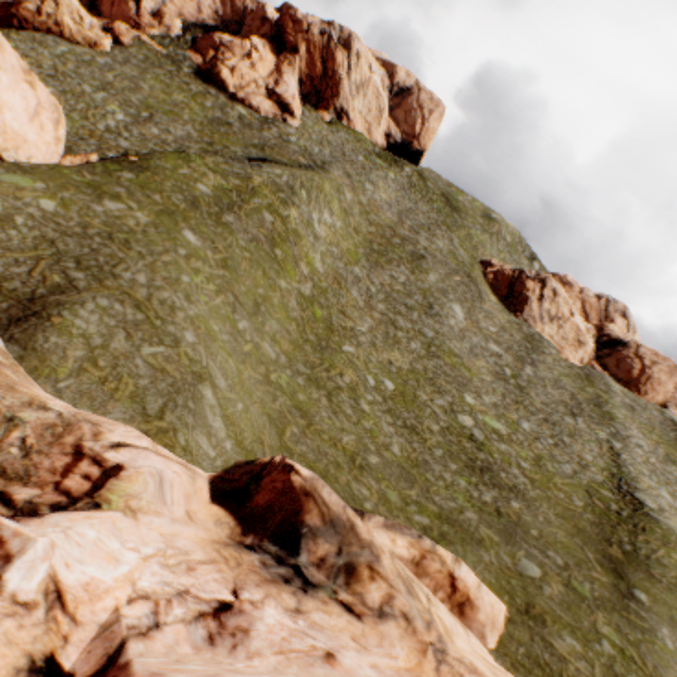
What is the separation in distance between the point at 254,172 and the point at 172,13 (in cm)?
4519

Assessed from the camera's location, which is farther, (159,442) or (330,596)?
(159,442)

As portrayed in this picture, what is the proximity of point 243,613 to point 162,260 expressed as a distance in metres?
19.4

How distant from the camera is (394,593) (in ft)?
53.0

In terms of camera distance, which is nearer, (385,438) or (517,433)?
(385,438)

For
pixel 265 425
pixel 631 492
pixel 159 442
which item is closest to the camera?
pixel 159 442

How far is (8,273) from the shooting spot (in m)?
23.2

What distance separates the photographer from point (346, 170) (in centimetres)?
6941

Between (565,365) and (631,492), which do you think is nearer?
(631,492)

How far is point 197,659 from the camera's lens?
10.9 meters

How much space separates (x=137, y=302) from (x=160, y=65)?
176 ft

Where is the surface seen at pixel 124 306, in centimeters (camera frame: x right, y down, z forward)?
(-849, -110, 2409)

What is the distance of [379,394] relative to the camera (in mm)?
35832

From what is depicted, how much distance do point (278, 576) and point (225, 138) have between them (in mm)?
54360

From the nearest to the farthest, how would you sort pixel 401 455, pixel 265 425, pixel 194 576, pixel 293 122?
pixel 194 576 → pixel 265 425 → pixel 401 455 → pixel 293 122

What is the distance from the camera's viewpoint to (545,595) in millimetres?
24447

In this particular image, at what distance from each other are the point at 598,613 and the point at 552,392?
27.2 metres

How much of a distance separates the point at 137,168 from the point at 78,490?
26.3 meters

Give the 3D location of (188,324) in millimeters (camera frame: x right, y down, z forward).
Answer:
(-6420, -414, 25889)

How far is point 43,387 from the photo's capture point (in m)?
19.2

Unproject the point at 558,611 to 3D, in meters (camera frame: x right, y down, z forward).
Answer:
(9.49, 11.80, 23.65)

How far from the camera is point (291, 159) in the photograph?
6352 cm

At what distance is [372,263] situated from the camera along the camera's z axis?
51805 mm
